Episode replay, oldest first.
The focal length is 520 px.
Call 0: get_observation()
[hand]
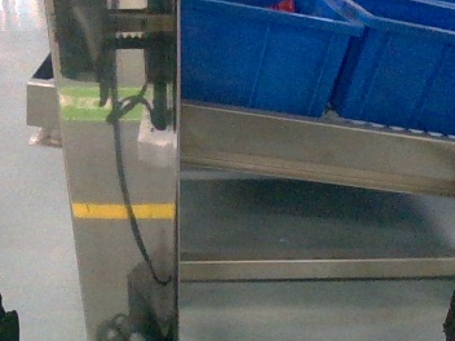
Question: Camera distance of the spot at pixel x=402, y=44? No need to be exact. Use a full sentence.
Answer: The spot at pixel x=402, y=44 lies at roughly 33 in from the camera.

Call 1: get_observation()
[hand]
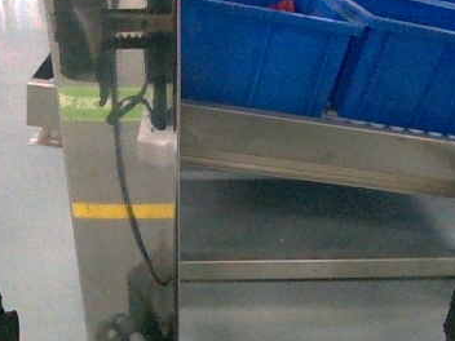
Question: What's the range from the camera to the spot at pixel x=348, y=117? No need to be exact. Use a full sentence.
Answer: The distance between the lens and the spot at pixel x=348, y=117 is 36 in.

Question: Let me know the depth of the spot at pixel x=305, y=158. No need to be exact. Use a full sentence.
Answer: From the lens, the spot at pixel x=305, y=158 is about 34 in away.

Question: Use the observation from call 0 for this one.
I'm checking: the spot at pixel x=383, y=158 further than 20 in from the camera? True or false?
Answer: true

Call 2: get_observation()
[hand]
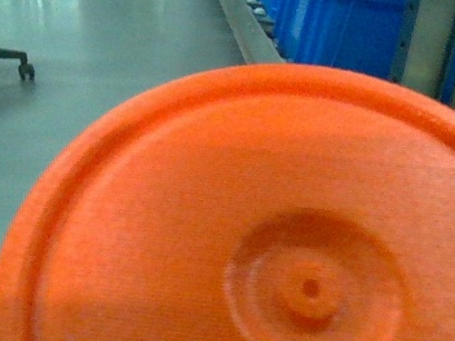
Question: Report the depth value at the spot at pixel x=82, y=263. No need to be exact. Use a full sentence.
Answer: The camera sees the spot at pixel x=82, y=263 at a depth of 3 in.

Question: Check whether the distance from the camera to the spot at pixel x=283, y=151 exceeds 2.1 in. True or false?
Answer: true

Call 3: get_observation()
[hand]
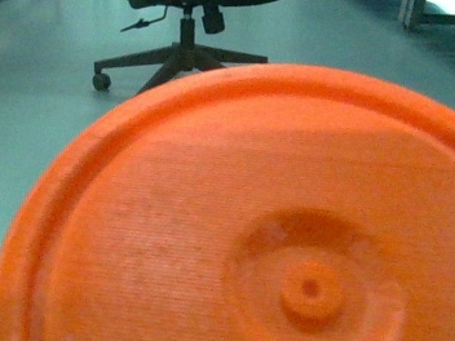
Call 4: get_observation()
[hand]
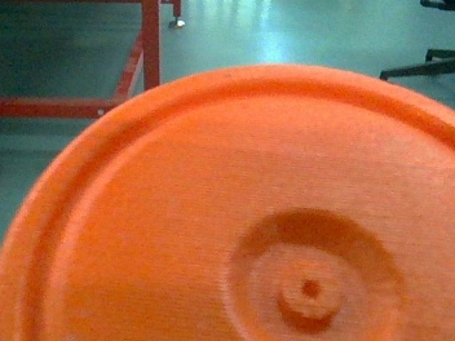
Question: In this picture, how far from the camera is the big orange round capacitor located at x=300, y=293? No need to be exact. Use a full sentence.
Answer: From where the picture was taken, the big orange round capacitor located at x=300, y=293 is about 3 in away.

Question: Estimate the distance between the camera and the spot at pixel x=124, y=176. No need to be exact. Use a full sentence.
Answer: The image puts the spot at pixel x=124, y=176 at a depth of 3 in.

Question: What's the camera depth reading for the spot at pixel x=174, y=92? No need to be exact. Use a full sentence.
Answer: In this image, the depth of the spot at pixel x=174, y=92 is roughly 3 in.

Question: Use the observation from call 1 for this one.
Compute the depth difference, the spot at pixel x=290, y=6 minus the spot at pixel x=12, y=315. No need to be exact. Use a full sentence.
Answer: The spot at pixel x=290, y=6 is more remote from the camera than the spot at pixel x=12, y=315 by 38 in.

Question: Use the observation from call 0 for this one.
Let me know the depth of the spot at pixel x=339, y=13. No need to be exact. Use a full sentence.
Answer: The distance from the camera to the spot at pixel x=339, y=13 comes out to 35 in.

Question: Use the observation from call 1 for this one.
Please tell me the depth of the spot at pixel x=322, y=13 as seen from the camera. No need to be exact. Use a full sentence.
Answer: Looking through the camera, the spot at pixel x=322, y=13 is about 39 in away.

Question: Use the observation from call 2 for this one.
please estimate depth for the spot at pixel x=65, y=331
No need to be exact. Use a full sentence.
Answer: The distance from the camera to the spot at pixel x=65, y=331 is 3 in.

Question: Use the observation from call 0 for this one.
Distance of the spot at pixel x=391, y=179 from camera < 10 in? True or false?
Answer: false

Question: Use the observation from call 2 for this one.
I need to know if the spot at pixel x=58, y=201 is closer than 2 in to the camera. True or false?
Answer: false

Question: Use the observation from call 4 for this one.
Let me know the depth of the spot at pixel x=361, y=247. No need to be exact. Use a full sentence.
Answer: The estimated depth of the spot at pixel x=361, y=247 from the camera is 3 in.

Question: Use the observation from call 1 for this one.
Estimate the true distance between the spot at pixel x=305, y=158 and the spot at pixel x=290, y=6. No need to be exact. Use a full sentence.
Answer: Measured in 3D, the distance from the spot at pixel x=305, y=158 to the spot at pixel x=290, y=6 is 15 in.

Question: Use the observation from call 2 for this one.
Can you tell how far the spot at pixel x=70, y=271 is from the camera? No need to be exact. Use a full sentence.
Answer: The estimated depth of the spot at pixel x=70, y=271 from the camera is 3 in.

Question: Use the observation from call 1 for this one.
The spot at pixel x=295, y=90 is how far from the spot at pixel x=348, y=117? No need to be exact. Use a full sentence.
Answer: As the crow flies, the spot at pixel x=348, y=117 to the spot at pixel x=295, y=90 is 4 in.

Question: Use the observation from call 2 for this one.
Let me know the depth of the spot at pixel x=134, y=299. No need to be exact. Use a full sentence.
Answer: Along the camera's viewing axis, the spot at pixel x=134, y=299 is 3 in out.

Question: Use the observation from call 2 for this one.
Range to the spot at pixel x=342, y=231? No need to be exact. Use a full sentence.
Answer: By my estimate, the spot at pixel x=342, y=231 is 3 in from the camera.

